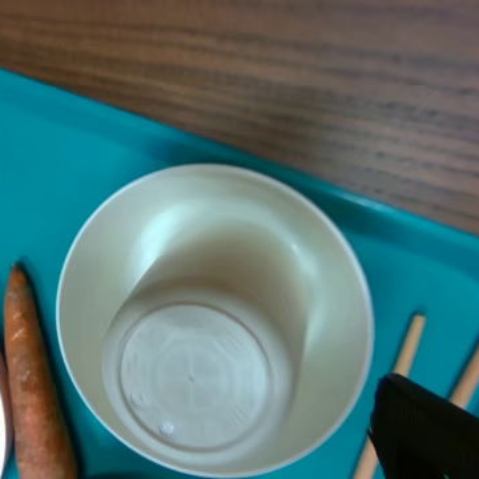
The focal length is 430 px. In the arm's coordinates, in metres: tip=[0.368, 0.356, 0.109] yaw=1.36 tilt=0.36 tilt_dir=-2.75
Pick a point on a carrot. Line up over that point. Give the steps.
Carrot: pixel (43, 445)
Spot straight below the gripper: (197, 354)
Error right in the image ≈ -0.088 m
Error up in the image ≈ -0.081 m
Image right, in the arm's axes = (cos(yaw), sin(yaw)) = (cos(1.36), sin(1.36)) = (0.209, 0.978)
Image up, in the arm's axes = (-sin(yaw), cos(yaw)) = (-0.978, 0.209)
Move = error right * image right + error up * image up = -0.088 * (0.209, 0.978) + (-0.081) * (-0.978, 0.209) = (0.061, -0.103) m
Target = tip + move = (0.368, 0.356) + (0.061, -0.103) = (0.429, 0.253) m
Length of the move = sqrt(0.061^2 + (-0.103)^2) = 0.120 m
Already lined up (within 0.02 m)? 0.120 >= 0.02, so no
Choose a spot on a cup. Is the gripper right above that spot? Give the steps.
Cup: pixel (214, 312)
Spot straight below the gripper: (197, 354)
Error right in the image ≈ 0.004 m
Error up in the image ≈ 0.012 m
Image right, in the arm's axes = (cos(yaw), sin(yaw)) = (cos(1.36), sin(1.36)) = (0.209, 0.978)
Image up, in the arm's axes = (-sin(yaw), cos(yaw)) = (-0.978, 0.209)
Move = error right * image right + error up * image up = 0.004 * (0.209, 0.978) + 0.012 * (-0.978, 0.209) = (-0.011, 0.006) m
Target = tip + move = (0.368, 0.356) + (-0.011, 0.006) = (0.357, 0.362) m
Length of the move = sqrt((-0.011)^2 + 0.006^2) = 0.013 m
Lined up (within 0.02 m)? 0.013 < 0.02, so yes
